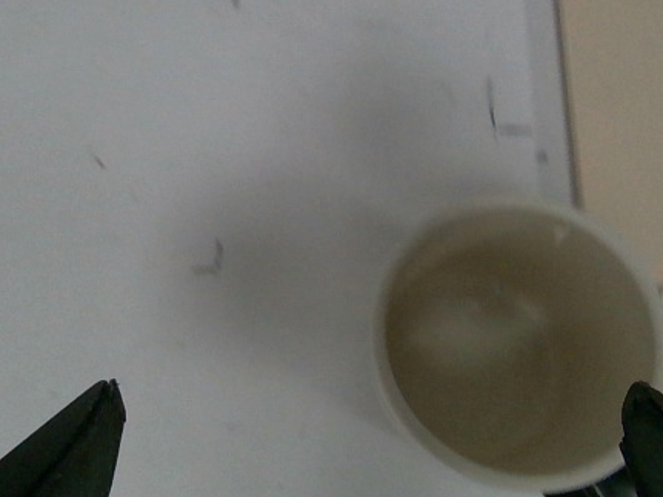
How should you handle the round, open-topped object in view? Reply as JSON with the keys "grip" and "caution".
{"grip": "Hold it gently but firmly by the rim or the sides", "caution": "Keep it upright in case there is liquid inside, and avoid knocking it over"}
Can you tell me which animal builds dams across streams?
Beavers build dams across streams using branches and mud.
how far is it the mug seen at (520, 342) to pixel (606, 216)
3.1 inches
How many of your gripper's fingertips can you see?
Two
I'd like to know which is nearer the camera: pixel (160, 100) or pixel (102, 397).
pixel (102, 397)
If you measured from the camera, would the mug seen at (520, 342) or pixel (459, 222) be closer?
pixel (459, 222)
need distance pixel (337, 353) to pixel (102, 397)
7.7 inches
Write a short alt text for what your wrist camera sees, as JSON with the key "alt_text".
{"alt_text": "A pale, round cup seen from above on a scuffed white surface, with dark gripper fingertips at the lower edges."}
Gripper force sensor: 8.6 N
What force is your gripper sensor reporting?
8.6 N
